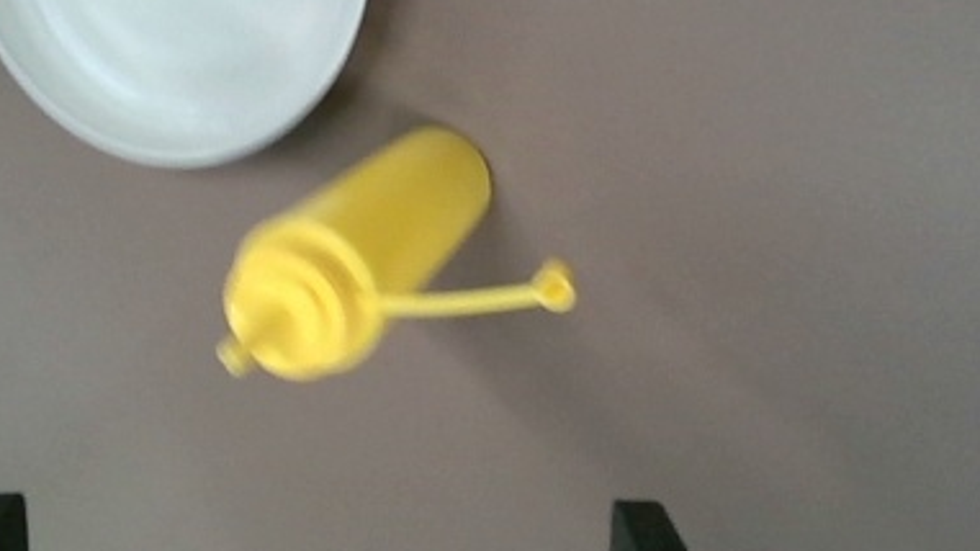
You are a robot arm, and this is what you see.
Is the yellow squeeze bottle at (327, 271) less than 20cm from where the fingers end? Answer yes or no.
Yes
